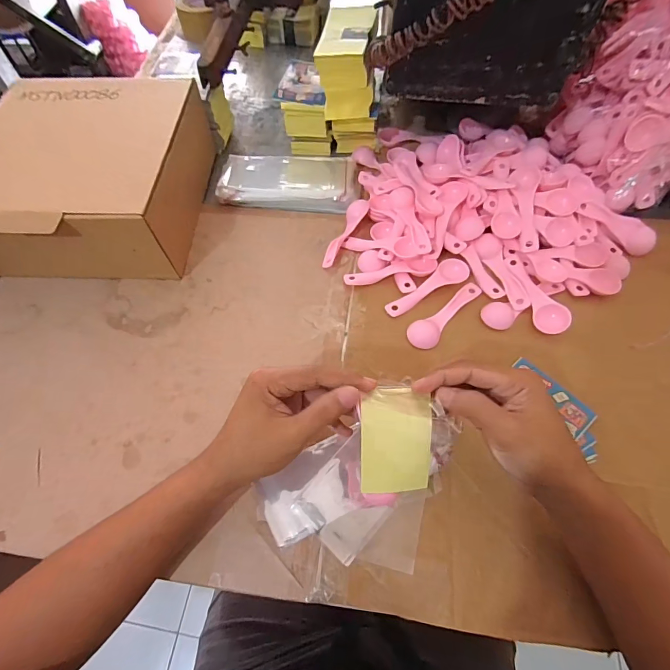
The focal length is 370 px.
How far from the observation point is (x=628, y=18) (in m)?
0.461

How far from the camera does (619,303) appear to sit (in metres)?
0.447

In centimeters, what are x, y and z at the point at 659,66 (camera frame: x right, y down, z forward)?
(35.3, -28.8, 45.1)

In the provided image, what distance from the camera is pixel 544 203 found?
48.6 cm

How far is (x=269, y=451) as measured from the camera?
0.904 feet

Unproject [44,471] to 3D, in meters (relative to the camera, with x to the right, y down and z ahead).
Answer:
(-0.297, 0.141, 0.356)

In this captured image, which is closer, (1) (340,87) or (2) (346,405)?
(2) (346,405)

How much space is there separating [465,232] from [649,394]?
0.266 meters

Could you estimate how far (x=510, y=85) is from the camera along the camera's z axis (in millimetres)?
468

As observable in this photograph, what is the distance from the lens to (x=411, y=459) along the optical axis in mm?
312

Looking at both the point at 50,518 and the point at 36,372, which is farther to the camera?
the point at 36,372

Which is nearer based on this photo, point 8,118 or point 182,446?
point 182,446

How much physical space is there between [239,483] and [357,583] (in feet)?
0.487

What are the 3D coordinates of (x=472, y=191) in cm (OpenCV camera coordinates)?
(17.1, -17.5, 49.2)

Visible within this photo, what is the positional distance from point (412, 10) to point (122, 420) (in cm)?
52.0

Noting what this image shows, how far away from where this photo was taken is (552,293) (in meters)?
0.460

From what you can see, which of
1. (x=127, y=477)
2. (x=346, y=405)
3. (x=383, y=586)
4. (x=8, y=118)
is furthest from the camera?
(x=8, y=118)

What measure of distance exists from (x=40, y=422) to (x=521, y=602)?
0.503 metres

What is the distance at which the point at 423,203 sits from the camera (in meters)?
0.486

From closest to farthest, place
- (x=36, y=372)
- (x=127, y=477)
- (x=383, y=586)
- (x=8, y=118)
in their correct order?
(x=383, y=586) → (x=127, y=477) → (x=36, y=372) → (x=8, y=118)

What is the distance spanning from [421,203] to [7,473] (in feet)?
1.815

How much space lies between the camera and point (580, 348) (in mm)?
422

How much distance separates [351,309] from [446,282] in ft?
0.383
